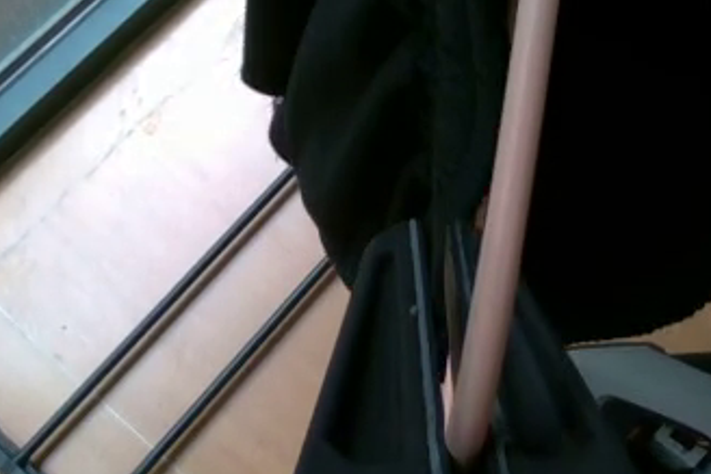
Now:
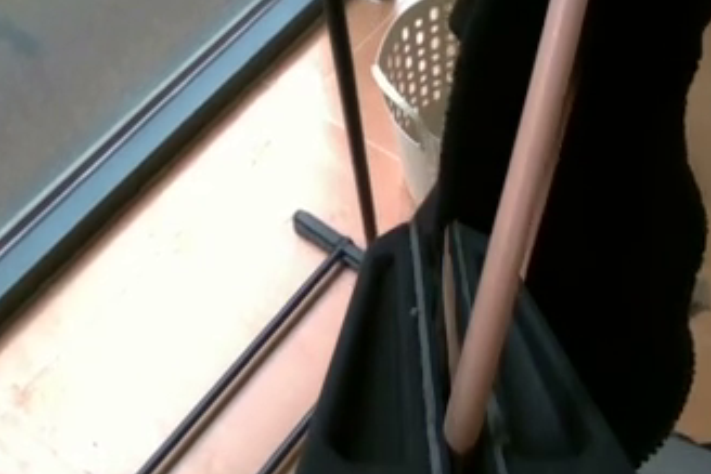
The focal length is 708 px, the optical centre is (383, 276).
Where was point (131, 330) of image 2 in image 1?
[101, 212]
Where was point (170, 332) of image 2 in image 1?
[141, 216]
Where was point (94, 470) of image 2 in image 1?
[64, 353]
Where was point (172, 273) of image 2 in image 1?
[144, 155]
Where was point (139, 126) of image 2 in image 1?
out of view
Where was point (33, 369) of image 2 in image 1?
out of view
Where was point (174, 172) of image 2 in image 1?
[147, 45]
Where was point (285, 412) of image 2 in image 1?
[258, 303]
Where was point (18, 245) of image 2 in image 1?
out of view
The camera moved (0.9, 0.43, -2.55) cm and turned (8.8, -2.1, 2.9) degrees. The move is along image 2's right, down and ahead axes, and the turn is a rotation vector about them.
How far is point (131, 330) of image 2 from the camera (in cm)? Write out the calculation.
Same point in image 1: (101, 212)
Lens distortion: small
Corrected for the turn = (101, 212) rotated by (-8.8, 2.1, -2.9) degrees = (131, 335)
Disparity in y = 335 - 330 = 5 px, too small to triangulate
Estimated depth ~ 125.7 cm
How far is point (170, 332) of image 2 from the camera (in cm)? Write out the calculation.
Same point in image 1: (141, 216)
Lens distortion: small
Corrected for the turn = (141, 216) rotated by (-8.8, 2.1, -2.9) degrees = (170, 337)
Disparity in y = 337 - 332 = 5 px, too small to triangulate
Estimated depth ~ 125.1 cm
